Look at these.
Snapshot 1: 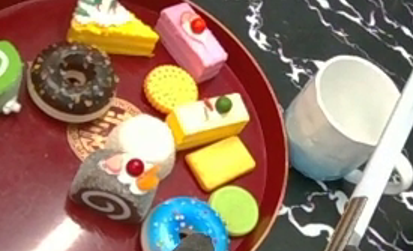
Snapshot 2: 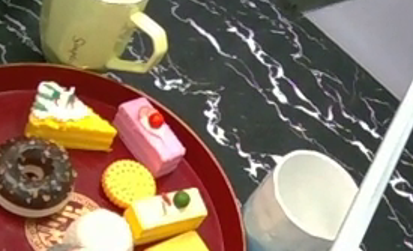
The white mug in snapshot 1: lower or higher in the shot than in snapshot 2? higher
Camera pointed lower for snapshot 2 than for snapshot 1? no
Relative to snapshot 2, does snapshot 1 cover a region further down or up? down
